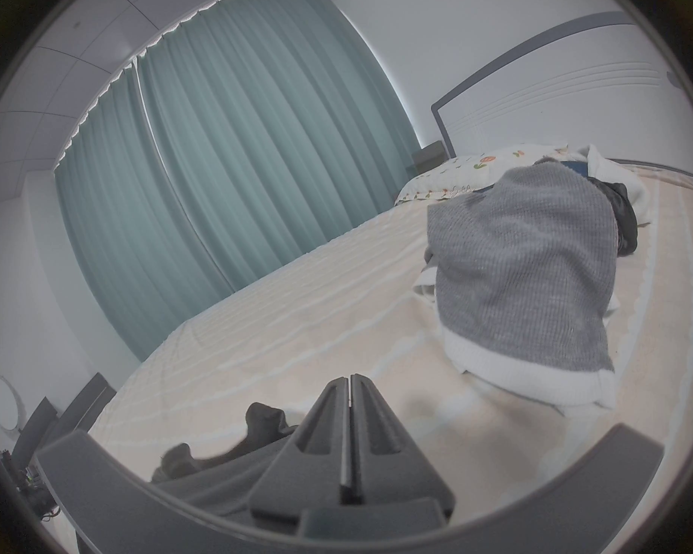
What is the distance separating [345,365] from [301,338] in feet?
0.365

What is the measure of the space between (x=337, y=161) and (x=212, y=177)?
0.864 m

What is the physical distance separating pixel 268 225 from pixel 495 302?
52.94 inches

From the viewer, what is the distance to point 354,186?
124.8 centimetres

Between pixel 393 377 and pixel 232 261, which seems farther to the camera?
pixel 232 261

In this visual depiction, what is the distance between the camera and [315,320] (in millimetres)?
320

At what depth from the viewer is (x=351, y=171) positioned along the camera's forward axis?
121.3 cm

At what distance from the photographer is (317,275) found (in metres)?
0.554

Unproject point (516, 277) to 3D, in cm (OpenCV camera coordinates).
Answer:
(10.8, 0.0, 9.9)

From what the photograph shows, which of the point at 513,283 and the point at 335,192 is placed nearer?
the point at 513,283

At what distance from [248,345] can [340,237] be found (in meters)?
0.705

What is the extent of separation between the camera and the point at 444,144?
0.953 metres

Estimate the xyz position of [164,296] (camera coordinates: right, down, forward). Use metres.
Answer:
(-1.538, 0.165, 1.266)

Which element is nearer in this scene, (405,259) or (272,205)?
(405,259)

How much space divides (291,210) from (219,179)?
56.0cm

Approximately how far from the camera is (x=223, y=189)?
111.2 cm

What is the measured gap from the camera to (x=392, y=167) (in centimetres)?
128.6

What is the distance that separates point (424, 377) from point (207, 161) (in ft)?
5.232

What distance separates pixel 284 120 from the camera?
40.48 inches

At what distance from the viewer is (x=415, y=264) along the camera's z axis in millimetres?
329

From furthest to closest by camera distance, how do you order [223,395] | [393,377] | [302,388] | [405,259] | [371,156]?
1. [371,156]
2. [405,259]
3. [223,395]
4. [302,388]
5. [393,377]

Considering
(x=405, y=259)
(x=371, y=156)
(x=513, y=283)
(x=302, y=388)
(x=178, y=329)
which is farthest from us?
(x=371, y=156)

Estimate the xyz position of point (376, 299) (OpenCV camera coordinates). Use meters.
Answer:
(0.045, 0.034, 0.291)
